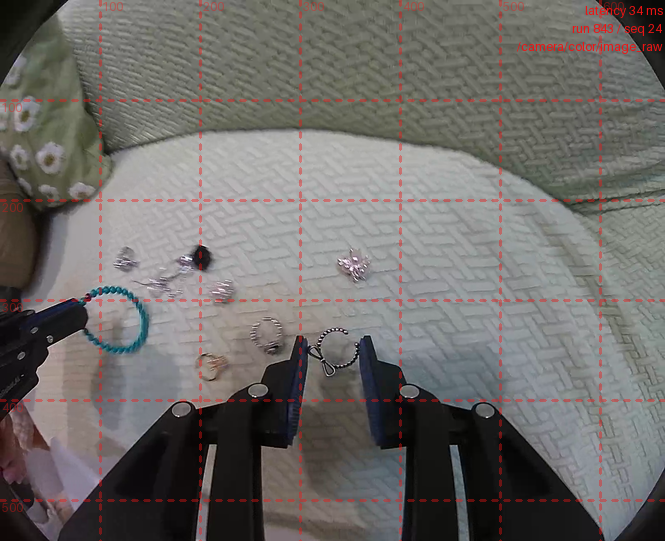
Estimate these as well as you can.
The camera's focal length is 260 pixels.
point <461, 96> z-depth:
5.5 in
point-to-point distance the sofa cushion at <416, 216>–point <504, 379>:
4.7 in
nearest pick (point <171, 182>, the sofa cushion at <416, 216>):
The sofa cushion at <416, 216>
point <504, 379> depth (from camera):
4.7 in
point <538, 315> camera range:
4.9 in
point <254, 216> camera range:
6.8 in
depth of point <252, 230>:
6.7 in
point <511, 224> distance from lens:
5.7 in
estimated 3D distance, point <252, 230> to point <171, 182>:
4.6 in
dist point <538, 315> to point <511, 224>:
2.6 in
